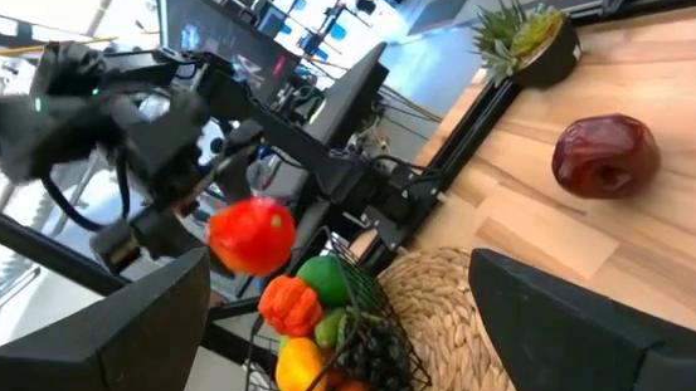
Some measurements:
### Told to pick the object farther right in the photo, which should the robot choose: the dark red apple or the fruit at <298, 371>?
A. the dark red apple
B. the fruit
A.

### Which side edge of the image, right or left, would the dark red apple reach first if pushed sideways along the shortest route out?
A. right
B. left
A.

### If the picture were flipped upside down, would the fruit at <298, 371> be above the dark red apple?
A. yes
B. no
A.

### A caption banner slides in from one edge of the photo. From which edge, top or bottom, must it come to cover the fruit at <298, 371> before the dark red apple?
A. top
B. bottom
B.

